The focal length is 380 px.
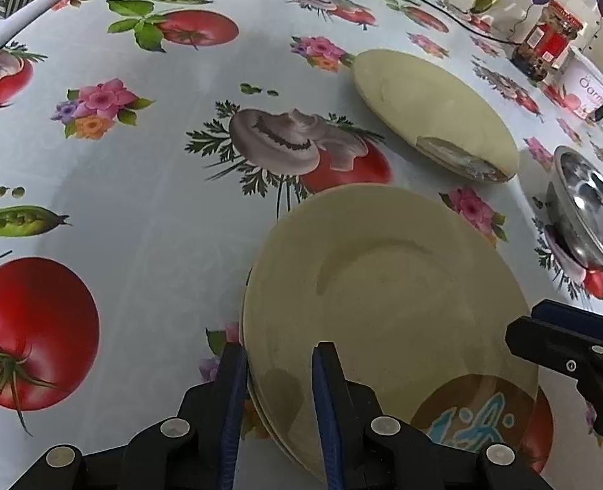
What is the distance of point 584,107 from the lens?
1.532 feet

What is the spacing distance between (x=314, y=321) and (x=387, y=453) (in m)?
0.07

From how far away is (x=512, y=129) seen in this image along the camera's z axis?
0.33 meters

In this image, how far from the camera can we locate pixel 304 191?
0.20 meters

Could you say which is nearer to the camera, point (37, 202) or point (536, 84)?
point (37, 202)

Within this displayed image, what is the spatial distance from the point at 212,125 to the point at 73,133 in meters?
0.08

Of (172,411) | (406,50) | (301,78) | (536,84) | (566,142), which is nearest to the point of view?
(172,411)

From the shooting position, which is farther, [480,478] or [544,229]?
[544,229]

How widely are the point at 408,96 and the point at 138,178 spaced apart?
0.21 metres

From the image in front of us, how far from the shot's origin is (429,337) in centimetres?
15.6

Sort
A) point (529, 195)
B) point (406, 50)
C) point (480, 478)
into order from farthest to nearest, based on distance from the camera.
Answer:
1. point (406, 50)
2. point (529, 195)
3. point (480, 478)

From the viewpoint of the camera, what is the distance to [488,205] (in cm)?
24.7

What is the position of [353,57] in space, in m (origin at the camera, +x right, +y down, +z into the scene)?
(0.046, -0.160, 0.296)

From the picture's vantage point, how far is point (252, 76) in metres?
0.24

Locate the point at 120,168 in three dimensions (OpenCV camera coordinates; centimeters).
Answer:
(-9.1, -3.9, 17.3)

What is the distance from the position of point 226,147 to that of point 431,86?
19.8 centimetres

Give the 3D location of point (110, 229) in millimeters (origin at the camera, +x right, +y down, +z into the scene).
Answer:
(-85, -7, 156)

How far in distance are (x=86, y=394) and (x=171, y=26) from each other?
0.871 feet

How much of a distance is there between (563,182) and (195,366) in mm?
276

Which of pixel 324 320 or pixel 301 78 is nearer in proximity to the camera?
pixel 324 320

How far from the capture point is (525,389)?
5.89 inches

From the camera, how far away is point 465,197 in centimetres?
24.2

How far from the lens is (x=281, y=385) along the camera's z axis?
0.12 m
